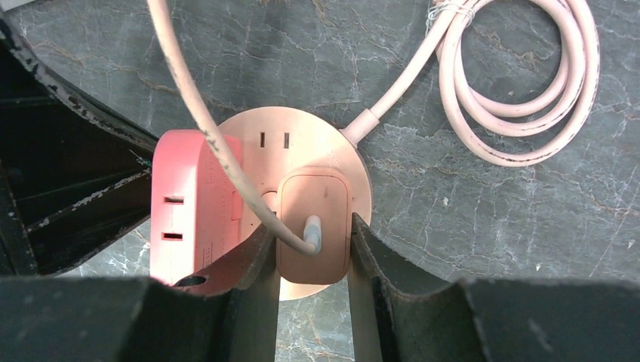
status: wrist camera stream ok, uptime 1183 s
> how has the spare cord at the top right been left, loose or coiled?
It's coiled up in loops.
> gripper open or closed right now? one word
Closed
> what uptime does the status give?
1183 s
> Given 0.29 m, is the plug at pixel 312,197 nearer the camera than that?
Yes
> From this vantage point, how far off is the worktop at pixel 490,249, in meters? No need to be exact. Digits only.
0.20
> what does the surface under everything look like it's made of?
It looks like dark grey stone, or a stone-effect surface.
